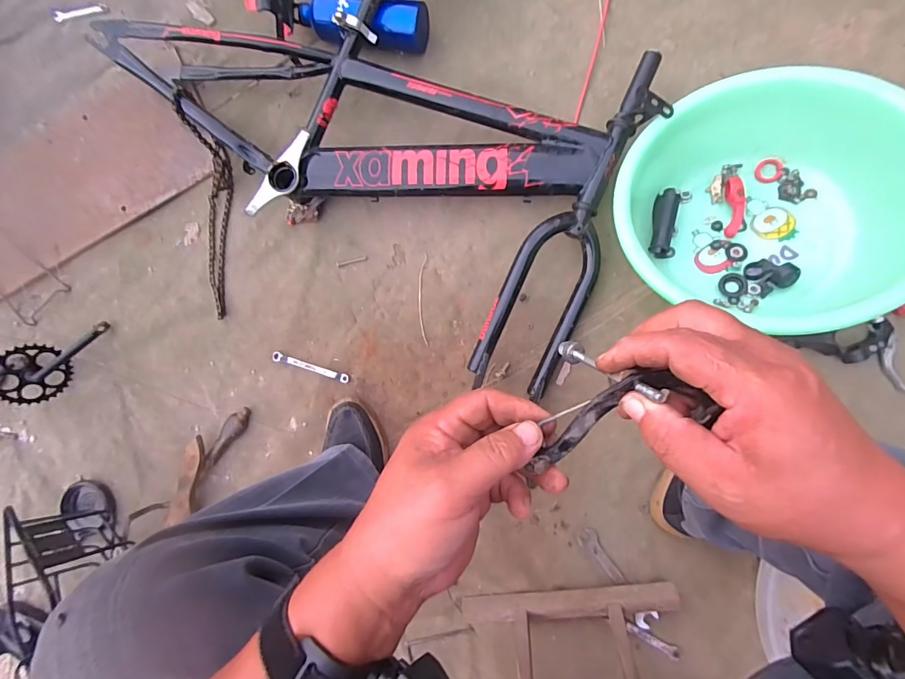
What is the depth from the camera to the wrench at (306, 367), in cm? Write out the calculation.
Opposite edges: (272, 355), (350, 381)
Actual size parallel to the image plane ≈ 14.0 cm
Apparent size = sqrt((350 - 272)^2 + (381 - 355)^2) = 82 px
Focal length ≈ 430 px
Depth = focal length * actual size / apparent size = 430 * 14.0 / 82 = 73.4 cm
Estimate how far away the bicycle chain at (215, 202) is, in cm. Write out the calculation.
Opposite edges: (177, 90), (225, 317)
Actual size parallel to the image plane ≈ 38.7 cm
Apparent size = sqrt((225 - 177)^2 + (317 - 90)^2) = 232 px
Depth = focal length * actual size / apparent size = 430 * 38.7 / 232 = 71.7 cm
